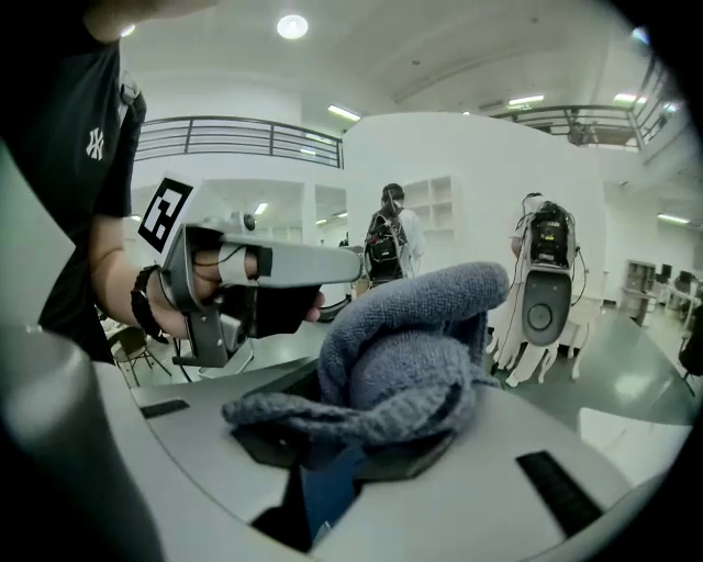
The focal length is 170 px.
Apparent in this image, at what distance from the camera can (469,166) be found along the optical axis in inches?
58.43

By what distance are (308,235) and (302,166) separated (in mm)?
1421

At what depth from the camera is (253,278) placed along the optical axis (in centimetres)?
11.5

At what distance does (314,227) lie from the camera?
324.9 cm

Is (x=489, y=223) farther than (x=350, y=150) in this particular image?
No

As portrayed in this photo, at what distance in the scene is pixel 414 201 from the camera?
2144 millimetres

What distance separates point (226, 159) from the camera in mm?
2132

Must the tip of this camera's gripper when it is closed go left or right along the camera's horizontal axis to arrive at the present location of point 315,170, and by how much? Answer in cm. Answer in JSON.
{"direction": "left", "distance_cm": 68.2}

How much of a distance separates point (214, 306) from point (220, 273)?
0.106 ft

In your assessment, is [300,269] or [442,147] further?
[442,147]

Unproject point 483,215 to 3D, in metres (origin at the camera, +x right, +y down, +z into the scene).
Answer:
(1.509, -0.691, 1.502)

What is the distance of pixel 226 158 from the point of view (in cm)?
212.7

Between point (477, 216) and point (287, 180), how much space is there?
123.25 inches

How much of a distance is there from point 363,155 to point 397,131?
863 millimetres

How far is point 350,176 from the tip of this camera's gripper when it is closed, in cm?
379.7

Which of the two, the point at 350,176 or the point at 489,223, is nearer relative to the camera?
the point at 489,223

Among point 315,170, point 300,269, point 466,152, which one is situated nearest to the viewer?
point 300,269

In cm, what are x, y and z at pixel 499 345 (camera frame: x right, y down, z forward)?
(161.4, 73.3, 135.4)

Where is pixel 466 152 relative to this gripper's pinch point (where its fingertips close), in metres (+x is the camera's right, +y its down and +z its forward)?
(1.406, -1.552, 1.353)

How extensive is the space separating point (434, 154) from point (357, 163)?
66.35 inches

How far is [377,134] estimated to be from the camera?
96.44 inches

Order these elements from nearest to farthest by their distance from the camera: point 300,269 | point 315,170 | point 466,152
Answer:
1. point 300,269
2. point 466,152
3. point 315,170

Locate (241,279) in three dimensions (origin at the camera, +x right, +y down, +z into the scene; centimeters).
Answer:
(-8.2, 0.2, 11.4)

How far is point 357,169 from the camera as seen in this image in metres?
3.004

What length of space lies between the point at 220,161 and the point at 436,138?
3.406 m

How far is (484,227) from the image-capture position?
4.992ft
